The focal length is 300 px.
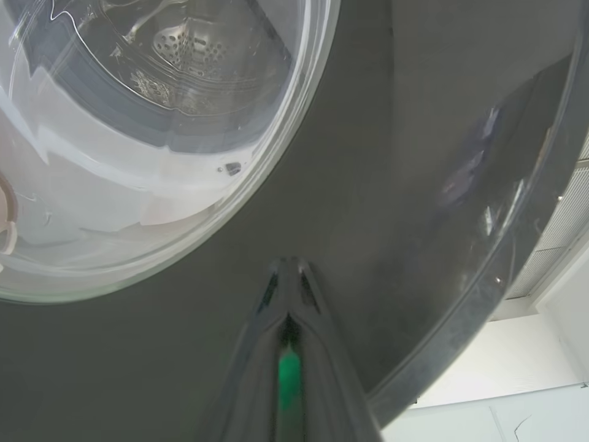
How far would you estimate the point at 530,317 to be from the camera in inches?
97.17

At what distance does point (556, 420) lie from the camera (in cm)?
112.4

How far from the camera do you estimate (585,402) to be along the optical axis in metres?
1.141

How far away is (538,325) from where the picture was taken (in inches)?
94.58

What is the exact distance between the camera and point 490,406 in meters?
1.211

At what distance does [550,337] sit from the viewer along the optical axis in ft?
7.592

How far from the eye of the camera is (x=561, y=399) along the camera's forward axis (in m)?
1.171
